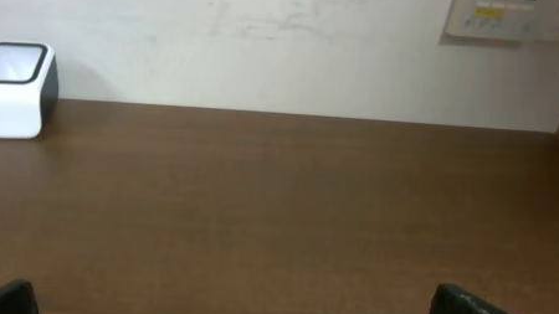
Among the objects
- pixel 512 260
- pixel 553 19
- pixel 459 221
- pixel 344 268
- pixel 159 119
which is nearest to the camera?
pixel 344 268

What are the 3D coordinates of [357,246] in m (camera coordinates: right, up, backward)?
(0.071, -0.084, -0.388)

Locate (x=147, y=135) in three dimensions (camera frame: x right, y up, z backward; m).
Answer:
(-0.176, 0.028, -0.520)

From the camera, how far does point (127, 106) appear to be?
591 mm

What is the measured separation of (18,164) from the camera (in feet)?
1.374

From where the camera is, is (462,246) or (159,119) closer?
(462,246)

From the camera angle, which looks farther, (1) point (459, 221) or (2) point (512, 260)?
(1) point (459, 221)

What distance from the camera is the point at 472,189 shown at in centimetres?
51.7

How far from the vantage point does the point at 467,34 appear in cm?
62.2

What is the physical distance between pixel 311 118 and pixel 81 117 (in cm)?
34.4

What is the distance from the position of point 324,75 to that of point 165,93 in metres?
0.246

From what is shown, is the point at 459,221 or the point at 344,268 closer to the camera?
the point at 344,268

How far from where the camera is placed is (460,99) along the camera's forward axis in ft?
2.217

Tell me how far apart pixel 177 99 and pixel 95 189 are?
0.248 metres

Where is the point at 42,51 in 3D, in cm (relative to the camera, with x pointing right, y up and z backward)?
(-31.5, 14.1, -50.1)

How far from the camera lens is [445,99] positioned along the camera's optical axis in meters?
0.673

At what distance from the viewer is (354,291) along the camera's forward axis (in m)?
0.338

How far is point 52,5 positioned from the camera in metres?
0.525

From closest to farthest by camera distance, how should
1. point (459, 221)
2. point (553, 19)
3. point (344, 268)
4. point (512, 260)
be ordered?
point (344, 268), point (512, 260), point (459, 221), point (553, 19)

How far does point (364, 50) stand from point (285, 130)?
0.170 meters

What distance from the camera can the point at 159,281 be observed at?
310 mm

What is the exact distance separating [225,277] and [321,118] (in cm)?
37.9

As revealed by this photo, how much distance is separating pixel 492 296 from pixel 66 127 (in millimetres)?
511
